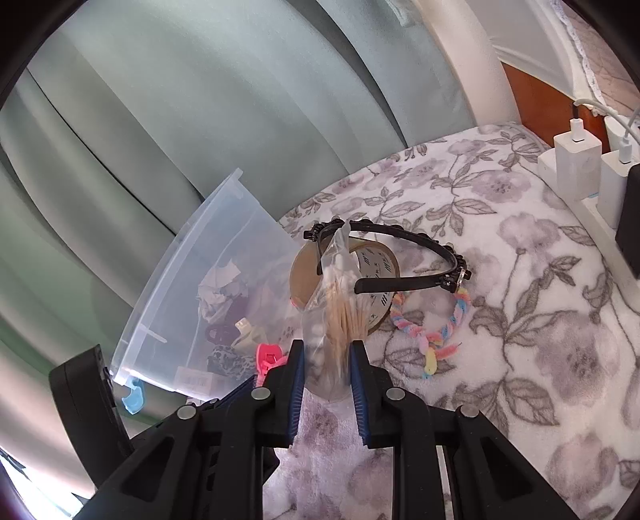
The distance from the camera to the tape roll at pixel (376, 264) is 0.20 m.
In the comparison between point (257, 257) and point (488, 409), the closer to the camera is point (488, 409).
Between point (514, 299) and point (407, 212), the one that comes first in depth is point (514, 299).
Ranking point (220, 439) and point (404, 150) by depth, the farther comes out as point (404, 150).
